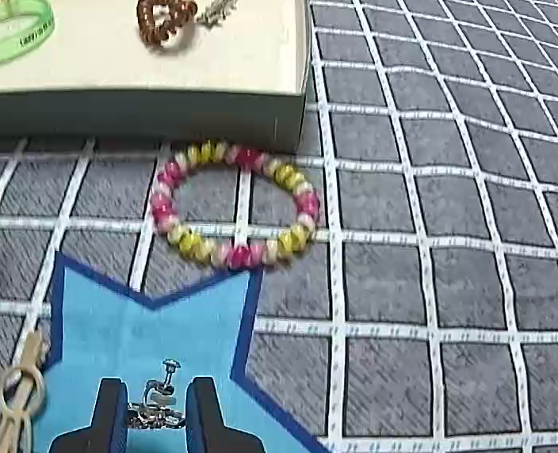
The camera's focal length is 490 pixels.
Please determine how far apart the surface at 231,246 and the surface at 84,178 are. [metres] It's about 0.08 metres.
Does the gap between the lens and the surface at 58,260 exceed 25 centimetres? nope
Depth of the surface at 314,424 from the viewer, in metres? The depth is 0.16 metres.
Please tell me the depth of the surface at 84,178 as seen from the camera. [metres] The depth is 0.22 metres.
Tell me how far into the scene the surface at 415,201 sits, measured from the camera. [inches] 9 inches from the camera.
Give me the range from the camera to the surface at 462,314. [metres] It's about 0.19 metres away.
